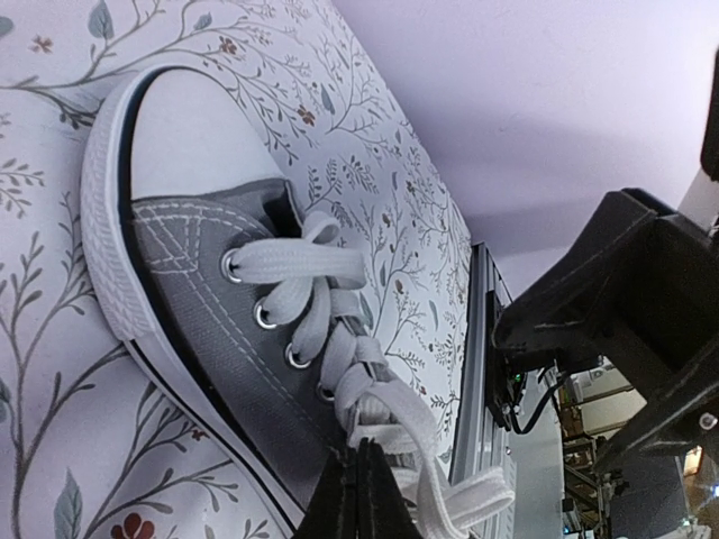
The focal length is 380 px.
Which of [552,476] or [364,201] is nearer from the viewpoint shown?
[364,201]

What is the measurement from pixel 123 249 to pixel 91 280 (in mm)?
27

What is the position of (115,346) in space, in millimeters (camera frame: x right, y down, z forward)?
(-75, 26, 102)

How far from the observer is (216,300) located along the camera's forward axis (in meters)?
0.093

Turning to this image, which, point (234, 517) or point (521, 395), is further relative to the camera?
point (521, 395)

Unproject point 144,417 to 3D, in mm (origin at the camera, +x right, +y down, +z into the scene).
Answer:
(-66, 48, 101)

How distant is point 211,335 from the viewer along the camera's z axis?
0.302 feet

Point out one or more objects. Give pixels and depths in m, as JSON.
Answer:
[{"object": "shoe", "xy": [214, 292], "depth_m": 0.093}]

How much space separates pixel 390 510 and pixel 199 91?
0.127 m

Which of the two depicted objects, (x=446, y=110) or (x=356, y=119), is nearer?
(x=356, y=119)

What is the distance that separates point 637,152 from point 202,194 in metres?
0.611

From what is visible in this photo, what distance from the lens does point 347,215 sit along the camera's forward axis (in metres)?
0.254

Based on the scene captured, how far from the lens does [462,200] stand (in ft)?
1.911

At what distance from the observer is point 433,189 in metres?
0.459

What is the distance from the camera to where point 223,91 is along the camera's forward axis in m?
0.122

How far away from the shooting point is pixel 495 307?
0.488m

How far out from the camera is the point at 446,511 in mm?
87

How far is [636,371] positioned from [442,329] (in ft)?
0.671
